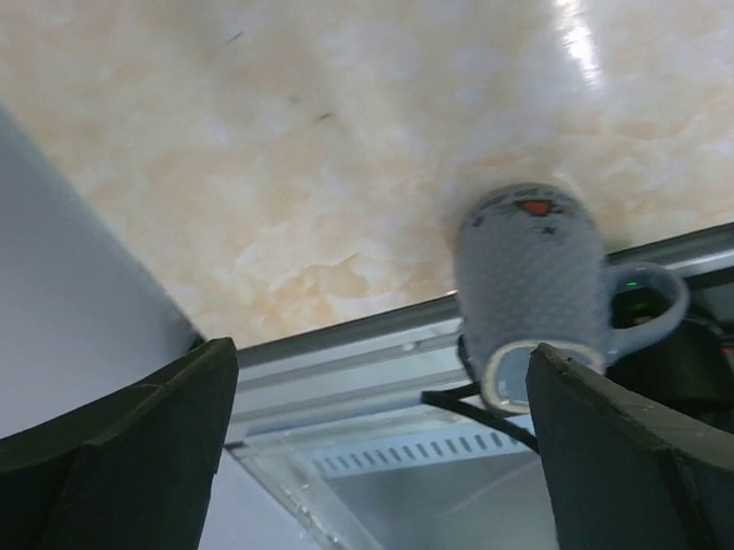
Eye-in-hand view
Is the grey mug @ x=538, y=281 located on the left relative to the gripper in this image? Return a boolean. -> False
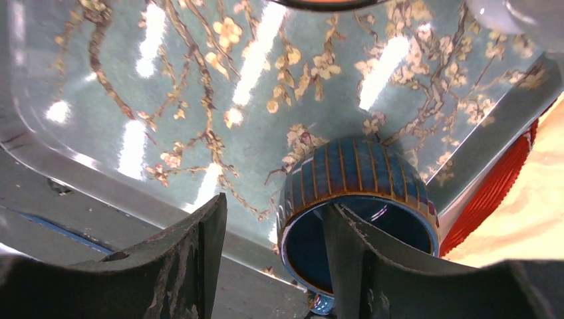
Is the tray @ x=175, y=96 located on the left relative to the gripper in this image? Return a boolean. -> True
